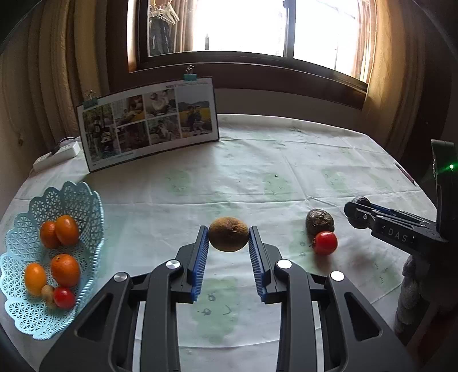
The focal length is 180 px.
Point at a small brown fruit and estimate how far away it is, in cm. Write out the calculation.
Position in the image: (228, 234)
Opposite edges: (208, 234), (248, 234)
Span in the image = 248 − 208 = 40 px
Actual span ≈ 2.6 cm
Distance from the camera = focal length × actual span ÷ span in the image = 180 × 2.6 ÷ 40 = 11.7 cm
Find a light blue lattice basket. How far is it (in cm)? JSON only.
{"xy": [80, 208], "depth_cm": 17.7}
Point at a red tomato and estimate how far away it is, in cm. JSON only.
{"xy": [325, 242], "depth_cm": 16.3}
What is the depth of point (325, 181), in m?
0.280
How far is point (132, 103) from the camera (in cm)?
27.4
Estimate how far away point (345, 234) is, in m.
0.194
